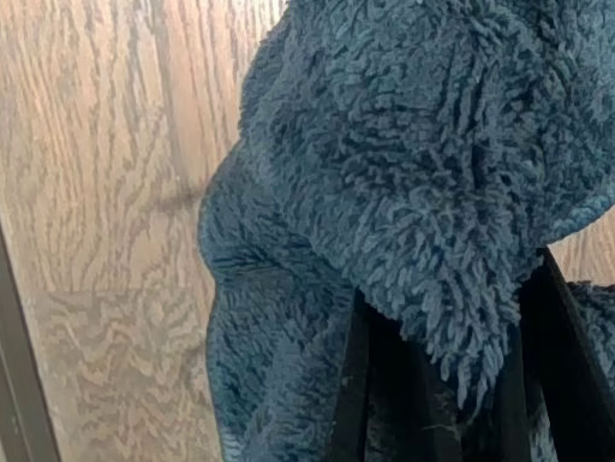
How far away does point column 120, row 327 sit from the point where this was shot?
0.568 m.
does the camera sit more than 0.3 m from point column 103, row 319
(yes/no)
Yes.
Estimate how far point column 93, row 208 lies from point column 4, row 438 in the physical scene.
0.168 m.
